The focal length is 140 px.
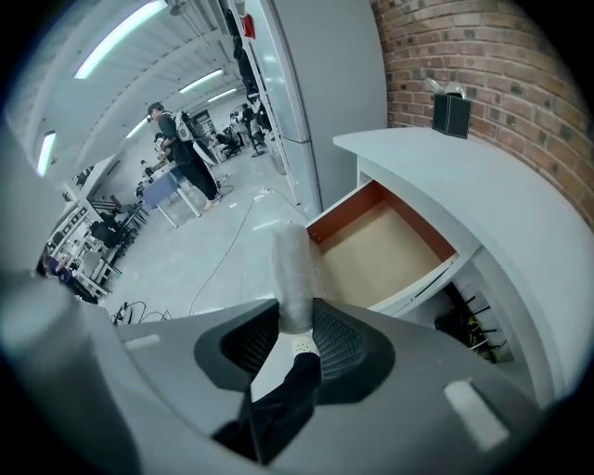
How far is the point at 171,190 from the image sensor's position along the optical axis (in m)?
1.464

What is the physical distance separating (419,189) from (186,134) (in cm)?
221.2

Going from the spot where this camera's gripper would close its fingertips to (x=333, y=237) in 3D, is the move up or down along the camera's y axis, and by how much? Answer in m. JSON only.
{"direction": "up", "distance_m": 0.038}

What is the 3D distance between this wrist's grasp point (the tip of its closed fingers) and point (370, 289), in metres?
0.300

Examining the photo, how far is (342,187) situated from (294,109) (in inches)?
19.69

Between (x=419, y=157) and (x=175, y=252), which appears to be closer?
(x=419, y=157)

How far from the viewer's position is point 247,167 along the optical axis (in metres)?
3.019

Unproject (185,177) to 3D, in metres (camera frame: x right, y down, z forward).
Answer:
(-1.601, -0.809, 1.632)

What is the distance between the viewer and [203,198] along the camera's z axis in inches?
92.58

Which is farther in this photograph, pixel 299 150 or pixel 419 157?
pixel 299 150

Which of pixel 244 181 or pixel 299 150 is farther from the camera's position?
pixel 244 181

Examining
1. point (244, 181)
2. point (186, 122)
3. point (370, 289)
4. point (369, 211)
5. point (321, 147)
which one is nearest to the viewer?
point (370, 289)

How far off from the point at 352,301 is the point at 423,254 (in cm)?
21.5

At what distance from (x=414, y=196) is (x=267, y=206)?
150.9 centimetres

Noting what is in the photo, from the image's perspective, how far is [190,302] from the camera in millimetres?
925

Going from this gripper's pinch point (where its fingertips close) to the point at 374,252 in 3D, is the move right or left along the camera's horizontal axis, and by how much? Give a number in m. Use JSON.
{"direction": "right", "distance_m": 0.224}

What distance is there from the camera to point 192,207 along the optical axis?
5.773 feet

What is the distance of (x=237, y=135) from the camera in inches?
184.88

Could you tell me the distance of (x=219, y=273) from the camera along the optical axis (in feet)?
3.531

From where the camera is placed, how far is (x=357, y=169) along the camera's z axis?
35.3 centimetres

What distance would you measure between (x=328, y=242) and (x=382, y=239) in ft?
0.595

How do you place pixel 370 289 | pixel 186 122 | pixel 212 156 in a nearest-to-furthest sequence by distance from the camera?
1. pixel 370 289
2. pixel 186 122
3. pixel 212 156

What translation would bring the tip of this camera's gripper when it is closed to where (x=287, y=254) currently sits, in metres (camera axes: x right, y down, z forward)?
(0.000, -0.037, 0.001)

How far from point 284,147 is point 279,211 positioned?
64.6 centimetres

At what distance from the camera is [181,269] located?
1220mm

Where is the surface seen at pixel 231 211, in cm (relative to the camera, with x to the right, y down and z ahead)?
(-84.1, -28.3, 171.7)

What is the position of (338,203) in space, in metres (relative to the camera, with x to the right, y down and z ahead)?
(0.125, -0.090, 0.404)
